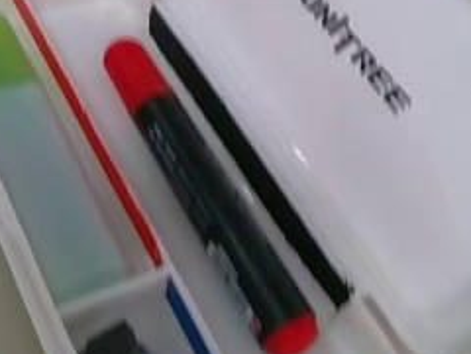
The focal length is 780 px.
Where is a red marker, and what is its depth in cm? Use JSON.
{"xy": [275, 307], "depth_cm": 21.4}
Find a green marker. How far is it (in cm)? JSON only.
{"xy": [69, 238], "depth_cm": 23.0}
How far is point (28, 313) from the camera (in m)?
0.221
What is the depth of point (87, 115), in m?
0.256
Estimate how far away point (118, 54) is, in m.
0.275
